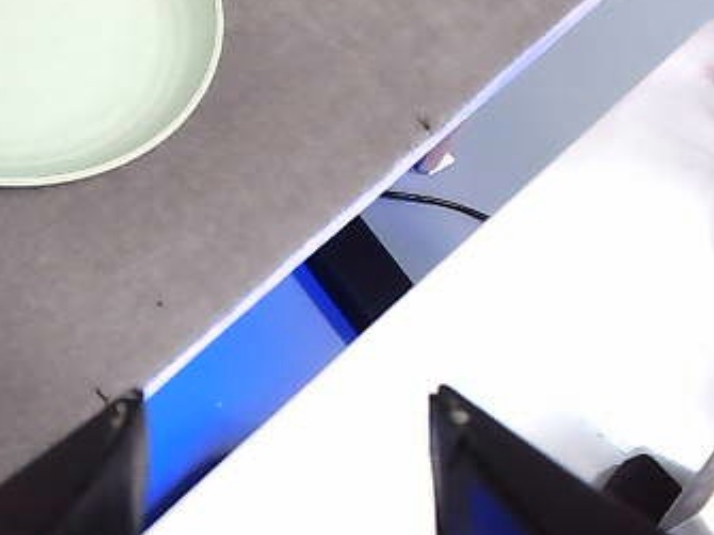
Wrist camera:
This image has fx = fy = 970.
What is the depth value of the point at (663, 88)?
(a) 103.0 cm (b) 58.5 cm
b
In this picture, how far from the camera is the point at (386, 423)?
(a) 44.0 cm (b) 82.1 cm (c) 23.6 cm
a
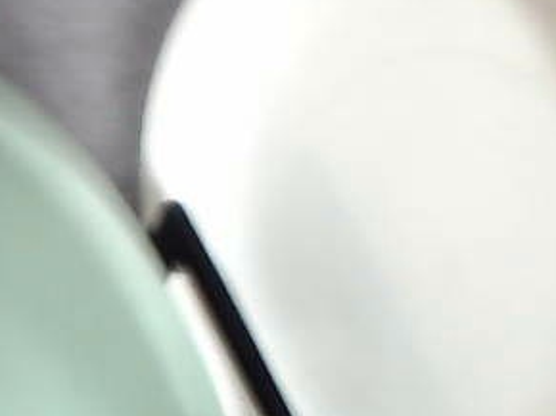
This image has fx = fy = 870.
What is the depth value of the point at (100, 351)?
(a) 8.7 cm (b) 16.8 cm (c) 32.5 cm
b
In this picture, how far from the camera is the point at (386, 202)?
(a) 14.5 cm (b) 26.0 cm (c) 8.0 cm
b
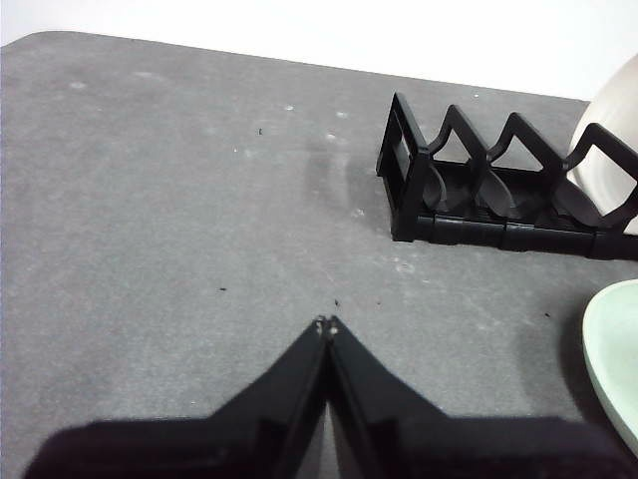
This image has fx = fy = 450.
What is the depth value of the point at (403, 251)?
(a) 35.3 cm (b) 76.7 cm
a
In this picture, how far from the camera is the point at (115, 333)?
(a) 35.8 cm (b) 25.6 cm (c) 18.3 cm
b
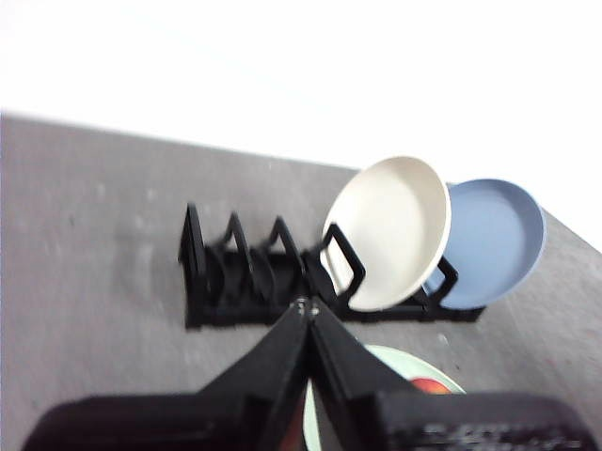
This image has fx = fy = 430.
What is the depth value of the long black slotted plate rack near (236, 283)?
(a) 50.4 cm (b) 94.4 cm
a
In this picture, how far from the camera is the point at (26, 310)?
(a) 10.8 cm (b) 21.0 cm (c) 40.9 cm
c
